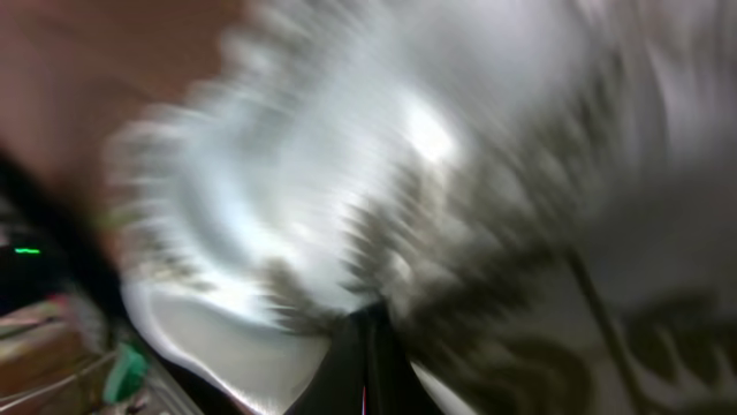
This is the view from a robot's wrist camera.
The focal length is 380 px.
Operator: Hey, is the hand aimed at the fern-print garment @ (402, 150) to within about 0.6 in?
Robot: no
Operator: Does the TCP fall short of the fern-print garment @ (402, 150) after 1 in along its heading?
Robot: yes
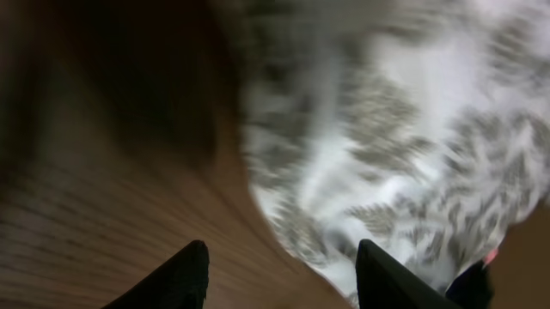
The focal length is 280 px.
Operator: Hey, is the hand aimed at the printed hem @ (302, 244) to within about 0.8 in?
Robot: no
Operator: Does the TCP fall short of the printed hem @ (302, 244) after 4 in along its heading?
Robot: no
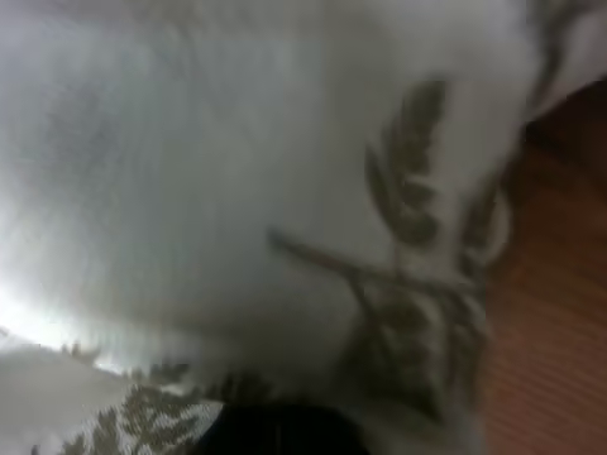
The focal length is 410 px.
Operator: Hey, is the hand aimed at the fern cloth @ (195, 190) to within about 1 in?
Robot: no
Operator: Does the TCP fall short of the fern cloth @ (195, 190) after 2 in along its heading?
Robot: no
